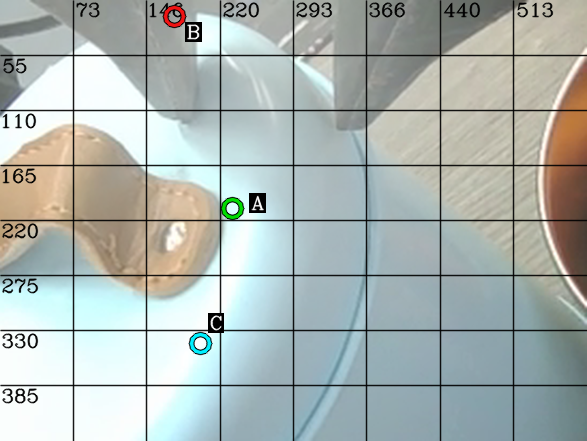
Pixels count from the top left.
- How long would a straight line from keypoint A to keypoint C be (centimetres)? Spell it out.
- Two centimetres.
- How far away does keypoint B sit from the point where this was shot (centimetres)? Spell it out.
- Eleven centimetres.
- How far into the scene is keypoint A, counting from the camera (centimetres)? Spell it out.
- Thirteen centimetres.
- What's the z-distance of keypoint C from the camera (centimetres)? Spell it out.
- Thirteen centimetres.
